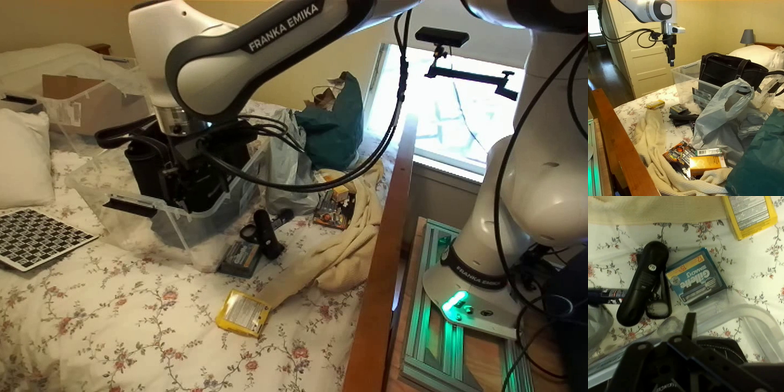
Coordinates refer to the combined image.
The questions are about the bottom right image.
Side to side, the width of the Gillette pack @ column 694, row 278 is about 105mm.
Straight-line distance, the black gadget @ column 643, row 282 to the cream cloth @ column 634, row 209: 141mm.
